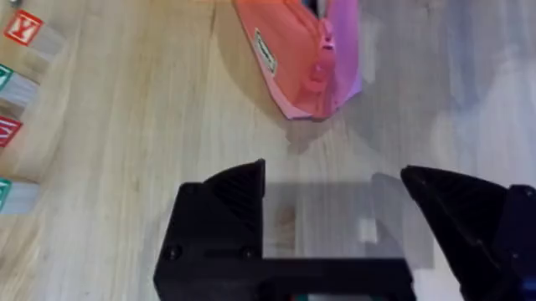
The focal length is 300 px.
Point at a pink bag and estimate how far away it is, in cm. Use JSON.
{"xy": [304, 44], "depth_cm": 21.3}
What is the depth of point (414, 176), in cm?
18.3
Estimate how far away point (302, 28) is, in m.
0.21
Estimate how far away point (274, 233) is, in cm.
26.4
